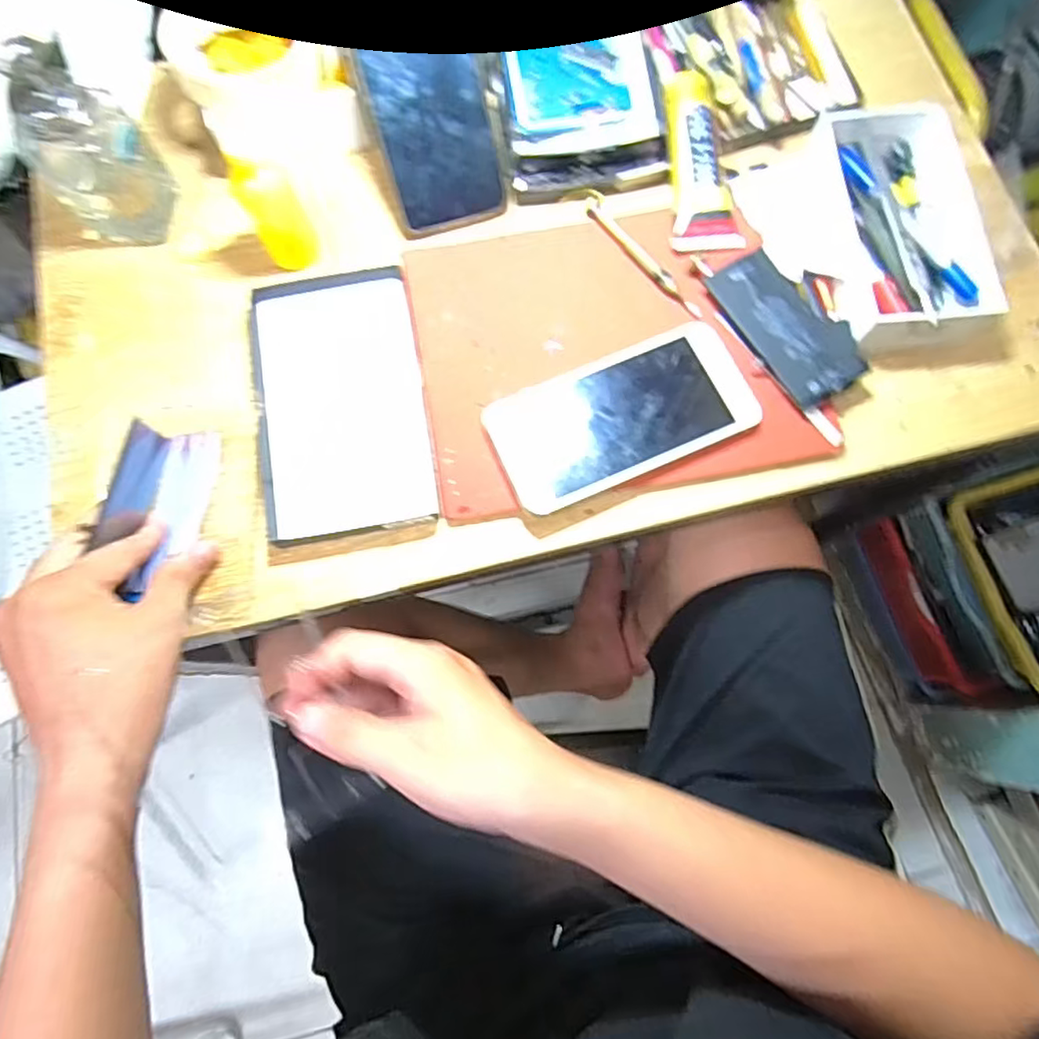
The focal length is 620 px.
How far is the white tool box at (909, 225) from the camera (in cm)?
40.3
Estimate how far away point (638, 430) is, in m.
0.38
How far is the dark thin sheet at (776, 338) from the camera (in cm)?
39.5
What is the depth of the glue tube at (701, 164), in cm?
41.8
